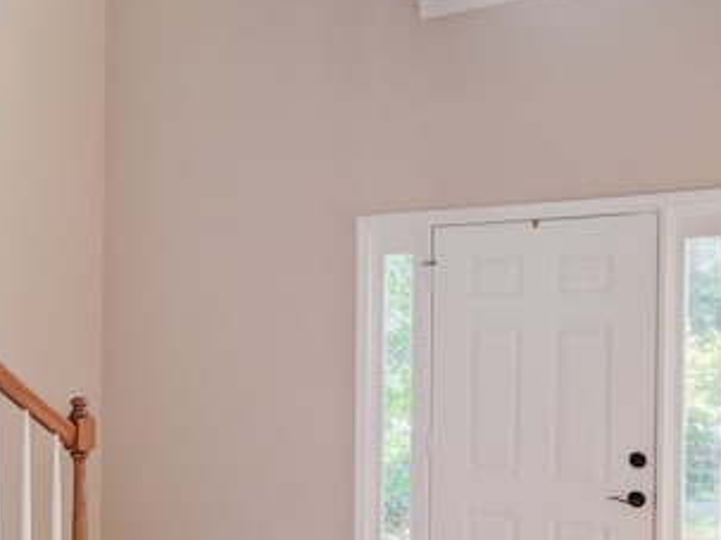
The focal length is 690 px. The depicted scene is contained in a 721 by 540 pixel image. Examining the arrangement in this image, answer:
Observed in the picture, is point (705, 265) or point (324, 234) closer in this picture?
point (705, 265)

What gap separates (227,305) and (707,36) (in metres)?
2.45

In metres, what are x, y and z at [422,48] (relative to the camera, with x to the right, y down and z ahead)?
(0.28, -0.99, 3.27)

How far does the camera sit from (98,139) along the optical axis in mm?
4044

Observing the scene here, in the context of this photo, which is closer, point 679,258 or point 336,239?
point 679,258

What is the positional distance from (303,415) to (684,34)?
2305 mm

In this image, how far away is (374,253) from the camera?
3.30 metres

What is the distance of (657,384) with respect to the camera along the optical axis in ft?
8.85

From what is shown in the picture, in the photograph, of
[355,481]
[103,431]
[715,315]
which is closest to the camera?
[715,315]

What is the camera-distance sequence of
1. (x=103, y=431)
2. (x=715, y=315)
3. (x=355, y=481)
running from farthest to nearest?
(x=103, y=431) → (x=355, y=481) → (x=715, y=315)

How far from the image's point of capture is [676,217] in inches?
108

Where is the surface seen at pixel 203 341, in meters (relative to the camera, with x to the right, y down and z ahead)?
(-0.85, 0.40, 3.67)

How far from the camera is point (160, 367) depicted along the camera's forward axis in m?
3.77

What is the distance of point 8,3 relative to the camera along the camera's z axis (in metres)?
3.62

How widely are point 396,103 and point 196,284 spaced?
141 cm

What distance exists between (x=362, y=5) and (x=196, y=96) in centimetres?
102

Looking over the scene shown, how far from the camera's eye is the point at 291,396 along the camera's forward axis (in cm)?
340

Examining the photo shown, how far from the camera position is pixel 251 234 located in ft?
11.8

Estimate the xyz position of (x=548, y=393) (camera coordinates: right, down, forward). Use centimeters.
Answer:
(80, 54, 290)

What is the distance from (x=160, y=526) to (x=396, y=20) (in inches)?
114

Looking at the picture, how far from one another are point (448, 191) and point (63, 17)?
7.78ft

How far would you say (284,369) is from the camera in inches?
135

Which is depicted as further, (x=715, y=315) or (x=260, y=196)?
(x=260, y=196)
